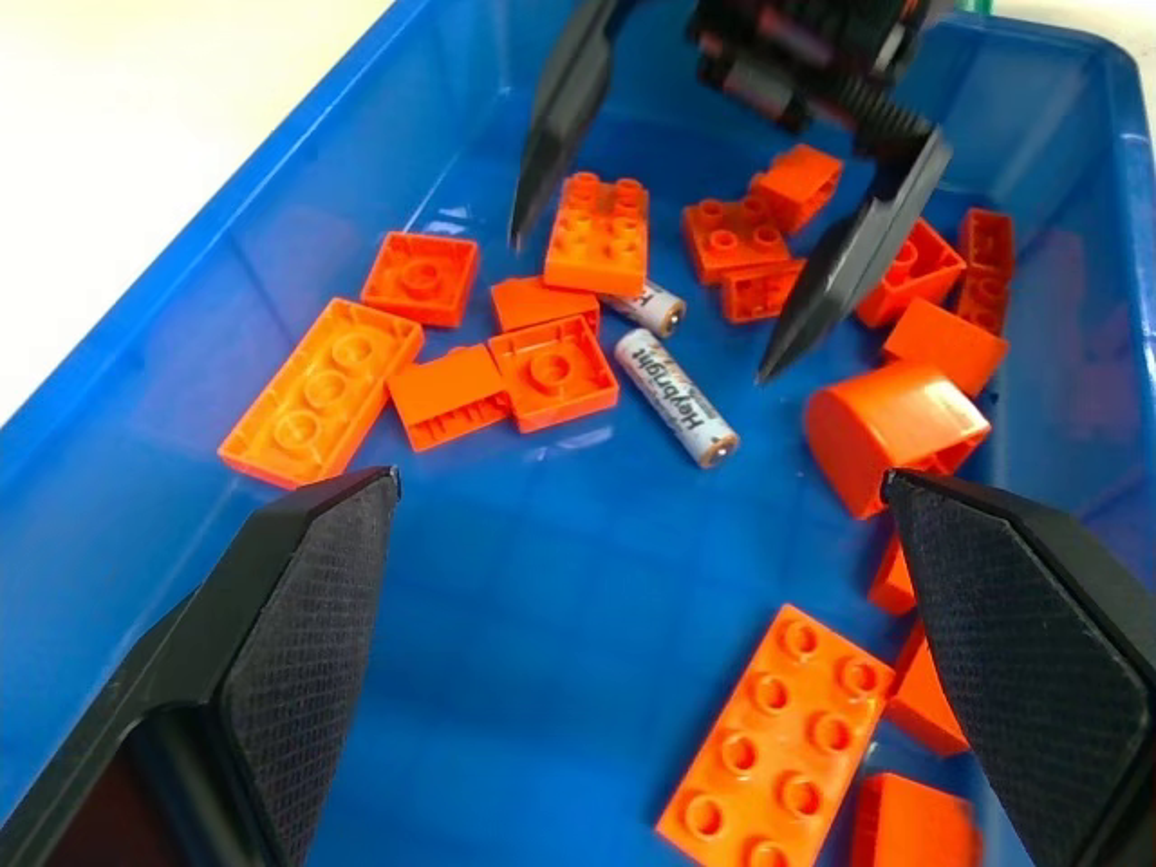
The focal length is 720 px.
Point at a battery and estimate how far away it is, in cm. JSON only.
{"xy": [683, 407], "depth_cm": 20.6}
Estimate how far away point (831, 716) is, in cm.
15.9
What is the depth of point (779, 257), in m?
0.24
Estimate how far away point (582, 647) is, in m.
0.18
